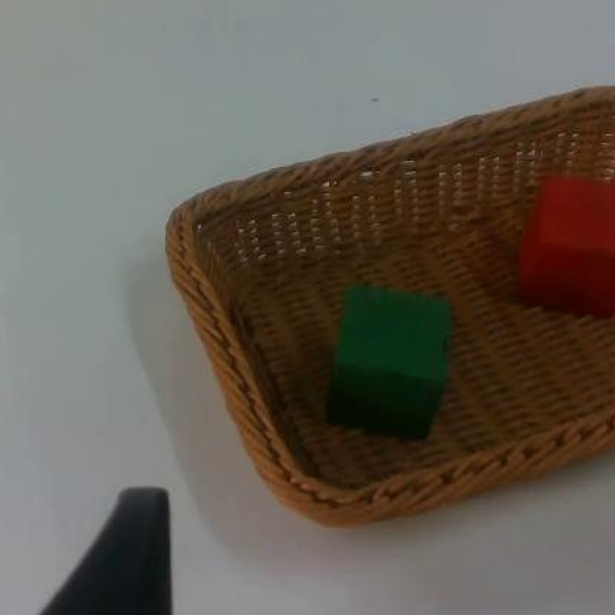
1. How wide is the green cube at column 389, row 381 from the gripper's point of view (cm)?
That'd be about 4.8 cm.
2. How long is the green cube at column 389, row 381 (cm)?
I'd say 6.7 cm.
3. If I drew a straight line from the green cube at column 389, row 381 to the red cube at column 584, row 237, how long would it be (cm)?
Estimated: 13.0 cm.
